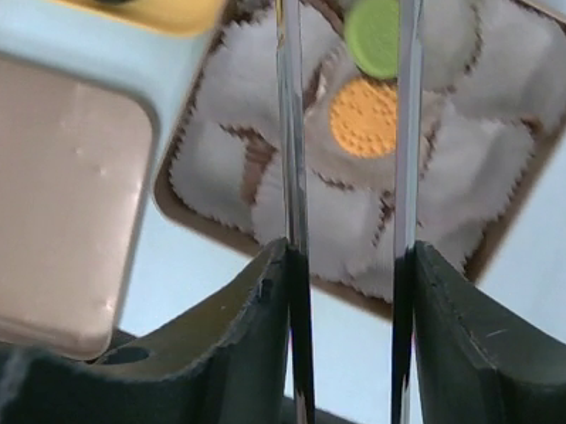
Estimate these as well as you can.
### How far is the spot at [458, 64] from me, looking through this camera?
~293mm.

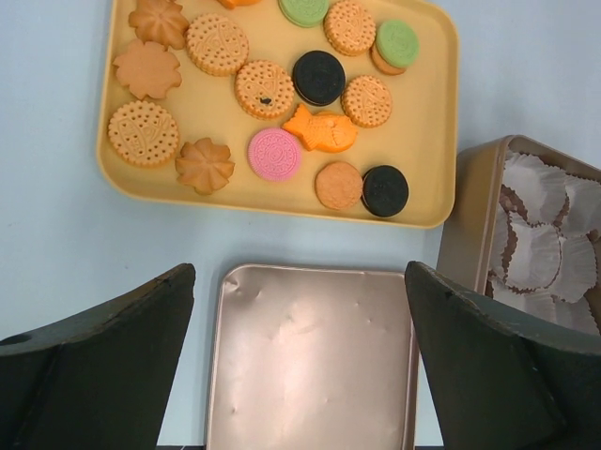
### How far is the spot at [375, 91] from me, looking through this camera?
~327mm.

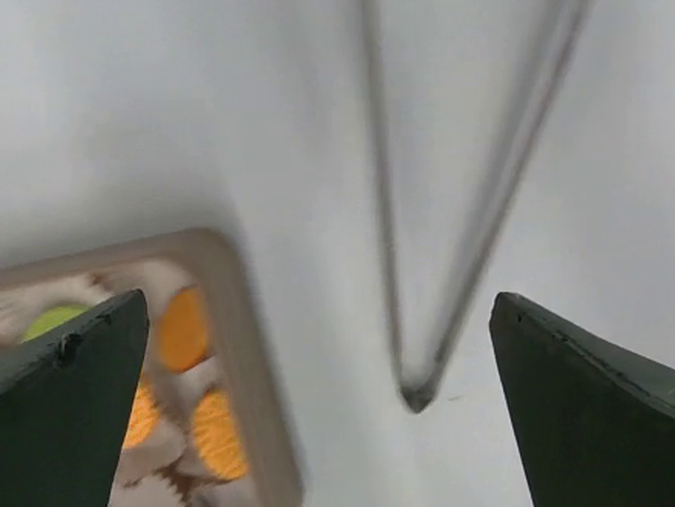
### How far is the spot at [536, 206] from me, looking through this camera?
~295mm.

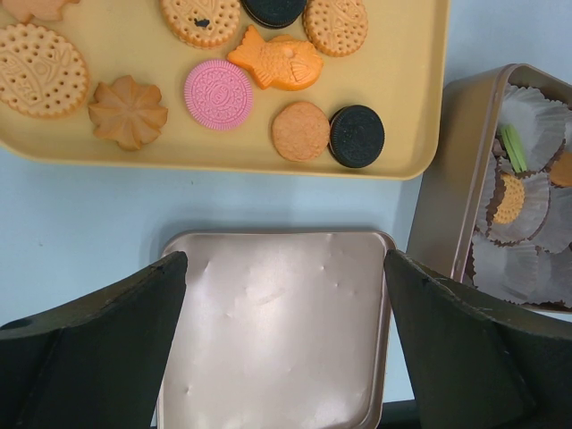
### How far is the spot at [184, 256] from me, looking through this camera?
~147mm.

